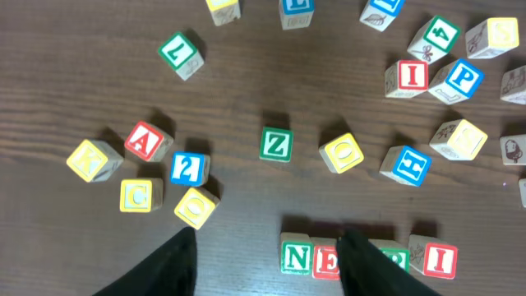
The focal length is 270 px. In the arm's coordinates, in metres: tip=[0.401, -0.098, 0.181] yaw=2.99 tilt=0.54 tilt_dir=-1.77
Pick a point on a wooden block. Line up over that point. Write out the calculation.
Wooden block: pixel (179, 53)
Where the gripper would land: (258, 195)
Offset right in the picture ≈ -0.080 m
Offset up in the picture ≈ 0.139 m
Picture right, in the arm's axes = (cos(yaw), sin(yaw)) = (cos(2.99), sin(2.99)) = (-0.989, 0.151)
Picture up, in the arm's axes = (-sin(yaw), cos(yaw)) = (-0.151, -0.989)
Move = offset right × picture right + offset up × picture up = -0.080 × (-0.989, 0.151) + 0.139 × (-0.151, -0.989) = (0.058, -0.150) m
New position = tip + move = (0.401, -0.098) + (0.058, -0.150) = (0.459, -0.248) m
Length of the move = √(0.058² + (-0.150)²) = 0.161 m
Lined up to begin with (within 0.02 m)? 0.161 ≥ 0.02, so no
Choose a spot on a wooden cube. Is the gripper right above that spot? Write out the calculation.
Wooden cube: pixel (457, 142)
Where the gripper would land: (258, 195)
Offset right in the picture ≈ 0.191 m
Offset up in the picture ≈ 0.055 m
Picture right, in the arm's axes = (cos(yaw), sin(yaw)) = (cos(2.99), sin(2.99)) = (-0.989, 0.151)
Picture up, in the arm's axes = (-sin(yaw), cos(yaw)) = (-0.151, -0.989)
Move = offset right × picture right + offset up × picture up = 0.191 × (-0.989, 0.151) + 0.055 × (-0.151, -0.989) = (-0.197, -0.026) m
New position = tip + move = (0.401, -0.098) + (-0.197, -0.026) = (0.204, -0.124) m
Length of the move = √((-0.197)² + (-0.026)²) = 0.199 m
Lined up (within 0.02 m)? 0.199 ≥ 0.02, so no
